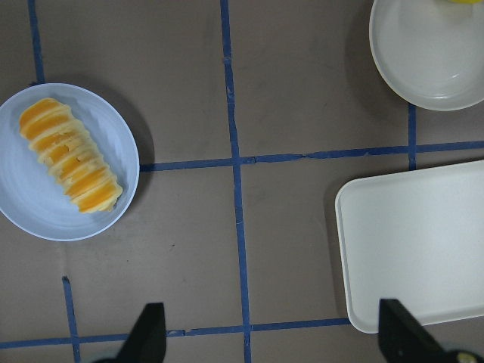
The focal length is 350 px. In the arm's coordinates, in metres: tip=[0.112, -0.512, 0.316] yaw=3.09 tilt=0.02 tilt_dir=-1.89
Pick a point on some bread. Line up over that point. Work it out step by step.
Bread: pixel (64, 147)
Going straight down, the gripper lands at: (251, 207)
Offset right in the picture ≈ -0.226 m
Offset up in the picture ≈ 0.084 m
Picture right, in the arm's axes = (cos(yaw), sin(yaw)) = (cos(3.09), sin(3.09)) = (-0.999, 0.052)
Picture up, in the arm's axes = (-sin(yaw), cos(yaw)) = (-0.052, -0.999)
Move = offset right × picture right + offset up × picture up = -0.226 × (-0.999, 0.052) + 0.084 × (-0.052, -0.999) = (0.221, -0.096) m
New position = tip + move = (0.112, -0.512) + (0.221, -0.096) = (0.333, -0.608) m
Length of the move = √(0.221² + (-0.096)²) = 0.241 m
Already lined up (within 0.02 m)? 0.241 ≥ 0.02, so no
